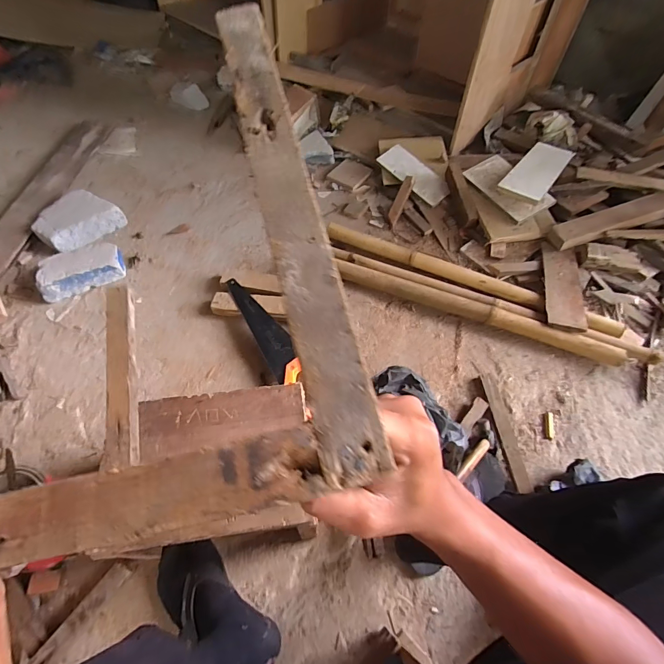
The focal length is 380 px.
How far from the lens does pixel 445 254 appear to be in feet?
3.720

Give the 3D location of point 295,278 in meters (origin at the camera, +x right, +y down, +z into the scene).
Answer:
(-0.020, -0.029, 0.207)

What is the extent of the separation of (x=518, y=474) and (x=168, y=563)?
0.704 m

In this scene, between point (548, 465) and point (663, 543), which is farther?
point (548, 465)

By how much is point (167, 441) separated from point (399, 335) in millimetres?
595

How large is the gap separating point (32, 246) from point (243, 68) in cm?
118.4

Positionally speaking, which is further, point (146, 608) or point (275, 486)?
point (146, 608)

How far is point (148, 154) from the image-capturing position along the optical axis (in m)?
1.434

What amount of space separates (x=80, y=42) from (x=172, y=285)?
1.751 m

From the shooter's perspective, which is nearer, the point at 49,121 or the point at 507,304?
the point at 507,304

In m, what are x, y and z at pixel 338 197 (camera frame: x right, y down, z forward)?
(0.022, -0.448, 1.279)

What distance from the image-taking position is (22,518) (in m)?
0.175

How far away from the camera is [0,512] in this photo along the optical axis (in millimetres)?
177

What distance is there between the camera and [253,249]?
45.31 inches

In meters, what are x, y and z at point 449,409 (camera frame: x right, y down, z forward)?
(0.270, 0.177, 0.882)

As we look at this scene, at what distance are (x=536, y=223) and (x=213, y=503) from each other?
3.876 ft

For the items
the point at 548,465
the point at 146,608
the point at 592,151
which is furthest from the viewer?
the point at 592,151

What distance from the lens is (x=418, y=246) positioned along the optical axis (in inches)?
45.73

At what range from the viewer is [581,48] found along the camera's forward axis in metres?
1.511

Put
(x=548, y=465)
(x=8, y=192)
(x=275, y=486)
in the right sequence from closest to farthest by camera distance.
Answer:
(x=275, y=486) → (x=548, y=465) → (x=8, y=192)

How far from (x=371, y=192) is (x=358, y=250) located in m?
0.285

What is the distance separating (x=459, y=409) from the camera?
0.878 metres

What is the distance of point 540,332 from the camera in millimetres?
946
